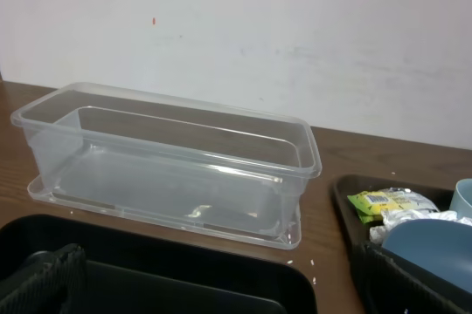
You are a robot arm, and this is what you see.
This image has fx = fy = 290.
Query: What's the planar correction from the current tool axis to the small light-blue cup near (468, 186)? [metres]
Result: right: 0.34 meters; down: 0.13 meters
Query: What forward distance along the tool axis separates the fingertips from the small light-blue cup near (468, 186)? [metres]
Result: 0.25 meters
